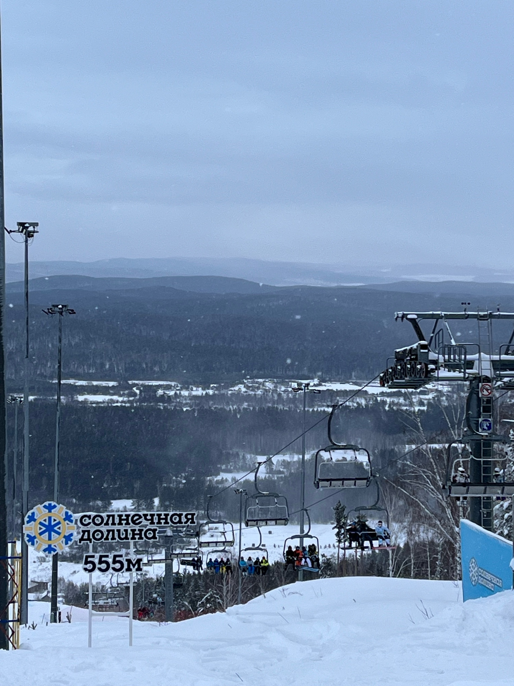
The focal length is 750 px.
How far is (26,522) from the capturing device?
50.1 ft

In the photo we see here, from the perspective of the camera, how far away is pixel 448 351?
59.3 feet

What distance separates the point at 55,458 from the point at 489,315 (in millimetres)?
18623

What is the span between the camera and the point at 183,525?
1594cm

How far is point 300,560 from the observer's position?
26.8 meters

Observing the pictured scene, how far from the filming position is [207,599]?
5772 cm

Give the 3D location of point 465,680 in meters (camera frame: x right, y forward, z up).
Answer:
(1.96, 7.04, -3.17)

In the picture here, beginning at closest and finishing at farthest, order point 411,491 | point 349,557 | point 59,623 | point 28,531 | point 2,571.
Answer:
1. point 2,571
2. point 28,531
3. point 59,623
4. point 411,491
5. point 349,557

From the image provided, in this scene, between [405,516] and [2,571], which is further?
[405,516]

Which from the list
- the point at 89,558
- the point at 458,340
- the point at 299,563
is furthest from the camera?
the point at 458,340

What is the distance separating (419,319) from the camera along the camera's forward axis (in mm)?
18859

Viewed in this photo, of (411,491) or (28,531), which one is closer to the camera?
(28,531)

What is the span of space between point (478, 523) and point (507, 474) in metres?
18.1

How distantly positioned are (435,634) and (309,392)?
92.7 ft

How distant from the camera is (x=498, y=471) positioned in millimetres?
19641

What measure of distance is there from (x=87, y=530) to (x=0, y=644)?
10.4 feet

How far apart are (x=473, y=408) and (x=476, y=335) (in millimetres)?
4816

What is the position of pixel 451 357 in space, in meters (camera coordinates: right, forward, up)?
(4.68, 18.06, -0.34)

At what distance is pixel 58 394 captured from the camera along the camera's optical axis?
106ft

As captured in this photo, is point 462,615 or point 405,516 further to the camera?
point 405,516

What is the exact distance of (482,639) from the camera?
28.3 feet

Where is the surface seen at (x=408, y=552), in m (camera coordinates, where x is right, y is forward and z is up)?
(11.80, 58.53, -16.36)

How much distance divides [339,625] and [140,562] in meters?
3.21
